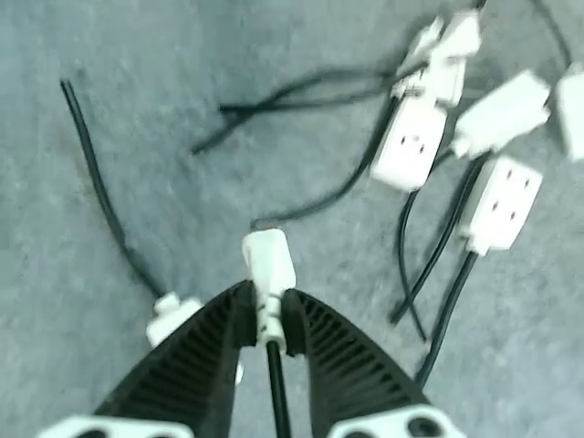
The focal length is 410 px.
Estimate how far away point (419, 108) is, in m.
0.237
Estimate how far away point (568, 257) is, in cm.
25.5
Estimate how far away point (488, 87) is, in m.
0.266
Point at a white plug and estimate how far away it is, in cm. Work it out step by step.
Pixel: (505, 189)
Edges: (478, 253), (517, 161)
Size in pixels = √((517 − 478)² + (253 − 161)²) = 100 px
Real size ≈ 5.7 cm
Distance = focal length × real size ÷ size in pixels = 410 × 5.7 ÷ 100 = 23.4 cm
